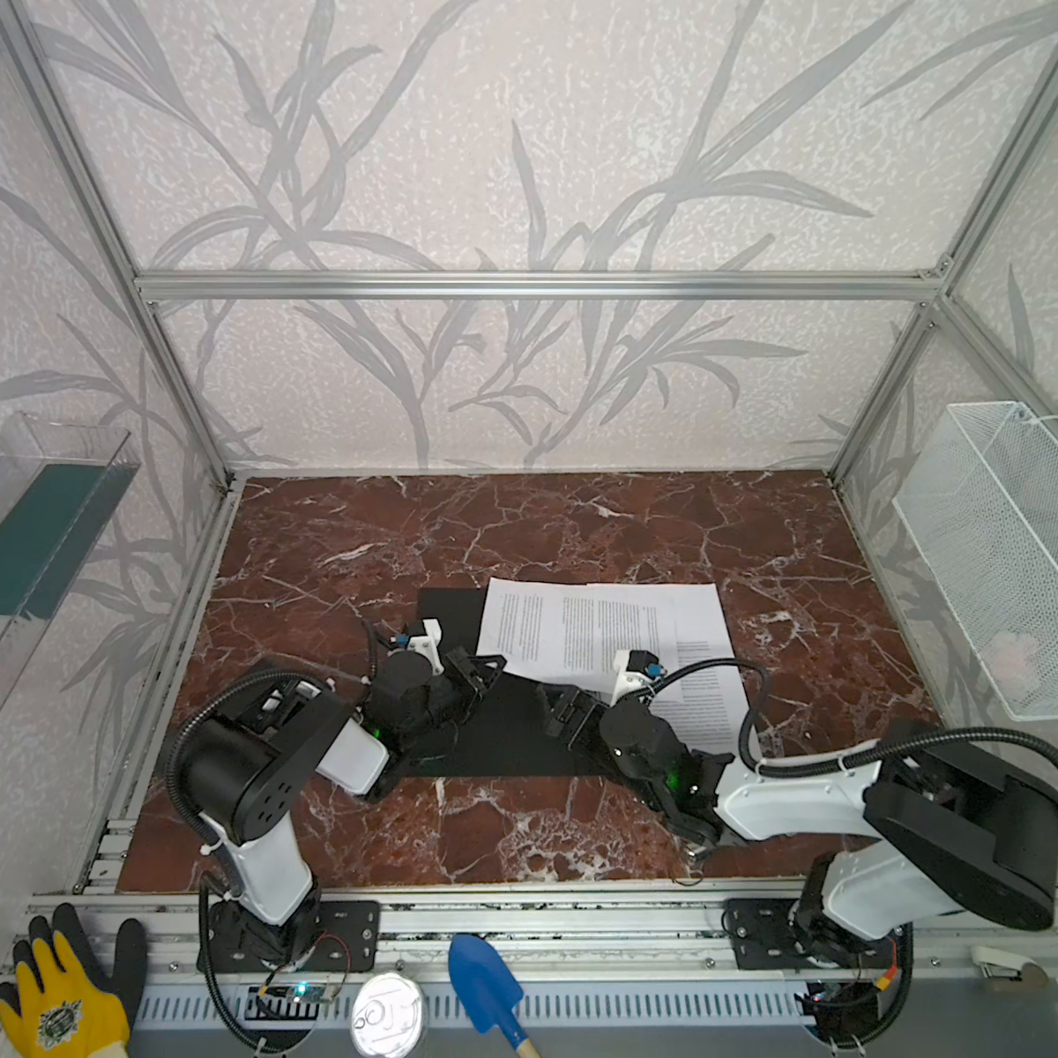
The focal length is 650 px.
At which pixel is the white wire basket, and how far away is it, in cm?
(1037, 606), 80.6 cm
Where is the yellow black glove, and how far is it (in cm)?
(54, 1004), 69.1 cm
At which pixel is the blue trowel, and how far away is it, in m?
(488, 987), 0.719 m
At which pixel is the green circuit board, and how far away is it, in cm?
(300, 1000), 72.6 cm
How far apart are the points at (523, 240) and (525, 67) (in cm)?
21.1
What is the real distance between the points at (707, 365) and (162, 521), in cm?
95.7
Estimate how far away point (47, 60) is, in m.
0.752
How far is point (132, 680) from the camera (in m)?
1.001
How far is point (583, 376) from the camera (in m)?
1.125
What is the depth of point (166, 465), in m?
1.094
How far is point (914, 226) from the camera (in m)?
0.922
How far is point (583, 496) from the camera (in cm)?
120.6
